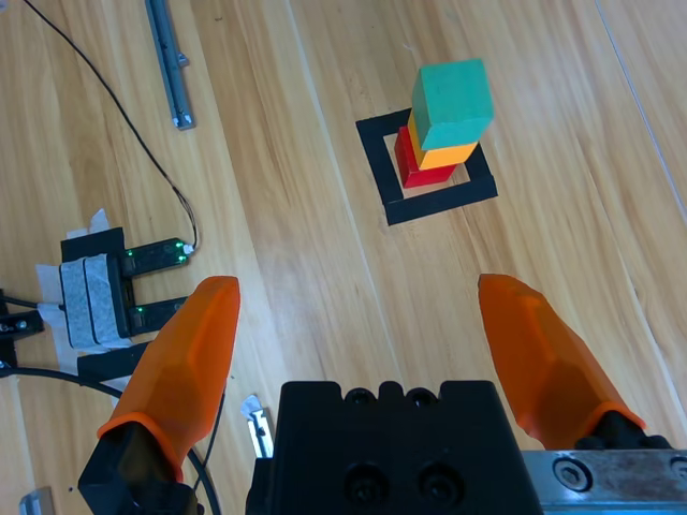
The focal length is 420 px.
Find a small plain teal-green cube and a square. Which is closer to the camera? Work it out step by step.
Small plain teal-green cube: pixel (452, 97), depth ≈ 26.2 cm
Square: pixel (402, 209), depth ≈ 37.4 cm
Compare the depths: 26.2 < 37.4
Closer: small plain teal-green cube
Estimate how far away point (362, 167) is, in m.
0.379
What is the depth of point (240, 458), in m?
0.347
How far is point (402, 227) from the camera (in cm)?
37.2
